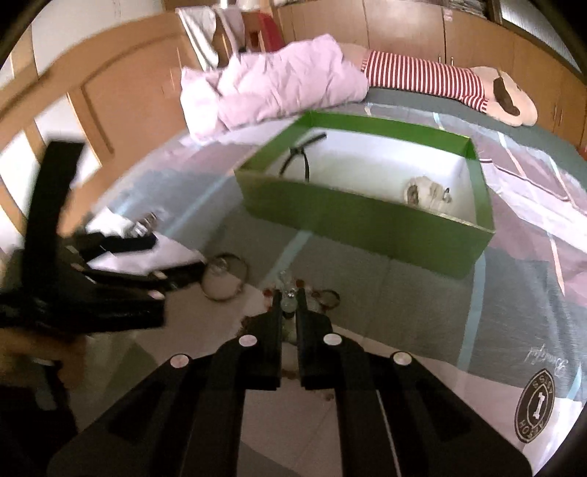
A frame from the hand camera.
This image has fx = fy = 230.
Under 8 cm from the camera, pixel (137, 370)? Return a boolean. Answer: false
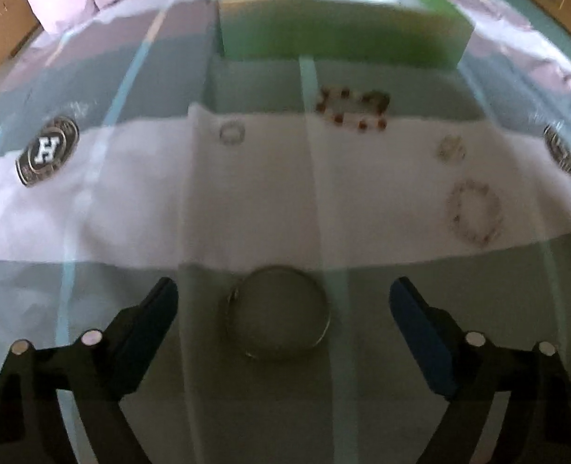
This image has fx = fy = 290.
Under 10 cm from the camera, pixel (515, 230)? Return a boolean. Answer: false
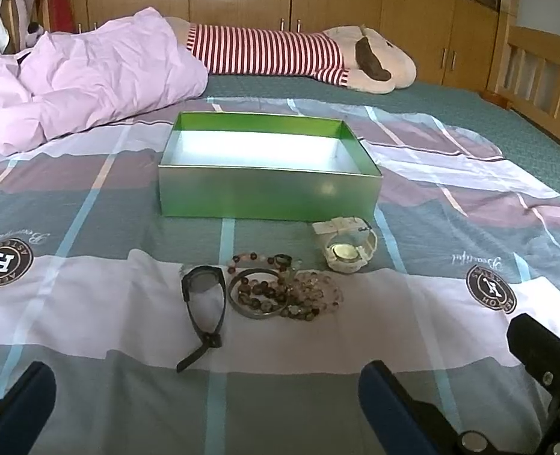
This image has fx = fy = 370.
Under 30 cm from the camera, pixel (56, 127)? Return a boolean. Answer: false
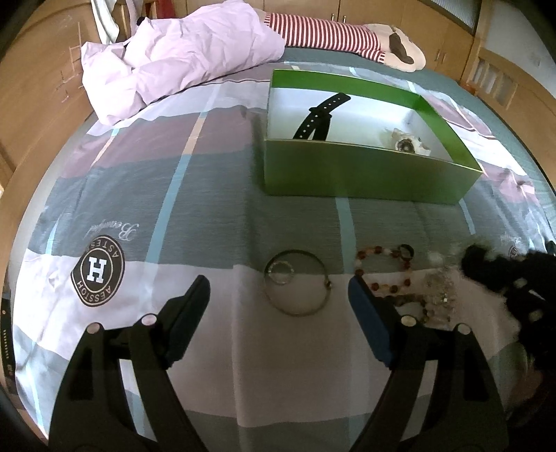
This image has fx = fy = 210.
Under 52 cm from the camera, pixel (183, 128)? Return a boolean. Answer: true
